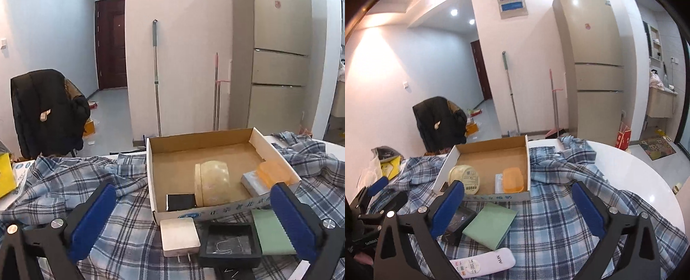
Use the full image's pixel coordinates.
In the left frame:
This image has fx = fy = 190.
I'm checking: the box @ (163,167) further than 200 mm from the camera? Yes.
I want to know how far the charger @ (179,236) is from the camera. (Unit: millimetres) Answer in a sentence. The image puts the charger @ (179,236) at a depth of 210 mm.
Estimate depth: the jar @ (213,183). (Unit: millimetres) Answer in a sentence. Seen from the camera, the jar @ (213,183) lies at a depth of 233 mm.
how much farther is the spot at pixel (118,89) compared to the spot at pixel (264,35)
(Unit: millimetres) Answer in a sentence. How much farther the spot at pixel (118,89) is than the spot at pixel (264,35) from the camera: 3065 mm.
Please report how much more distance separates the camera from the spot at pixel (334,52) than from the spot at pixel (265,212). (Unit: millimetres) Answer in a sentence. The spot at pixel (334,52) is farther from the camera than the spot at pixel (265,212) by 815 mm.
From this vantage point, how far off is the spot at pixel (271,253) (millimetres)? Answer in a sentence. The camera is separated from the spot at pixel (271,253) by 177 mm.
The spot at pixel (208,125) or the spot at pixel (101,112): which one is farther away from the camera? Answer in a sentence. Seen from the camera, of the spot at pixel (208,125) and the spot at pixel (101,112) the further one is the spot at pixel (101,112).
